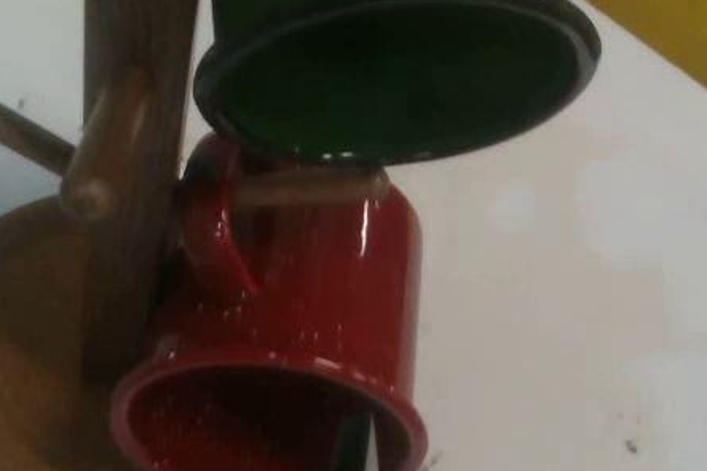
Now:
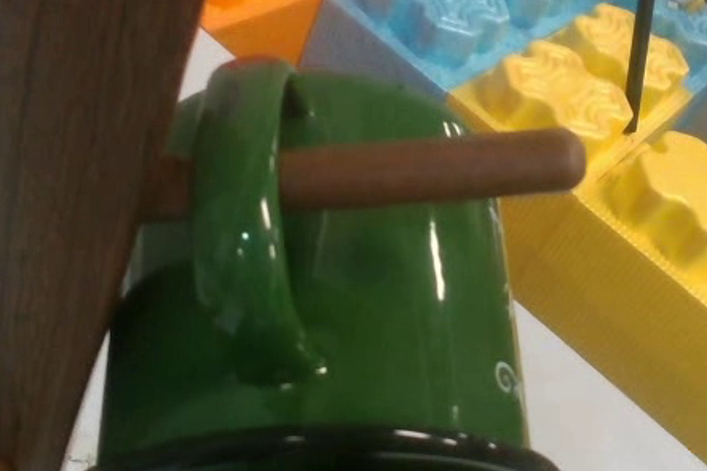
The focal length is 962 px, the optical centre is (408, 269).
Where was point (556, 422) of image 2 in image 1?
[620, 104]
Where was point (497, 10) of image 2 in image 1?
out of view
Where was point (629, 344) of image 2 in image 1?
[697, 45]
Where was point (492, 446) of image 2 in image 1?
out of view
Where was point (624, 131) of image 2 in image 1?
out of view
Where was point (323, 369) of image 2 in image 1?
out of view
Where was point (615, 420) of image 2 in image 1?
[678, 99]
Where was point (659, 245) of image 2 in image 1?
out of view
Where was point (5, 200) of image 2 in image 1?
out of view
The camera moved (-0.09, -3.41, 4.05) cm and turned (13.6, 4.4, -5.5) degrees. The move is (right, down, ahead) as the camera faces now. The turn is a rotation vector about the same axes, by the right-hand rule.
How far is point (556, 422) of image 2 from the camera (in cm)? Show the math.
Match in image 1: (620, 104)
Lens distortion: small
Corrected for the turn = (620, 104) rotated by (-13.6, -4.4, 5.5) degrees = (545, 352)
Disparity in y = 352 - 422 = -70 px
Pixels from centre = 352 - 269 = 83 px
Depth = (focal length · move down - pixels from centre · move ahead) / disparity = (962 · (-3.41) - 83 · 4.05) / (-70) = (-3280.42 - 336.15) / (-70) = -3616.57 / (-70) = 51.7 cm
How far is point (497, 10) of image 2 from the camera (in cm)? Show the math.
Match in image 1: out of view, so can't triangulate
Depth by eye ≈ 89.6 cm
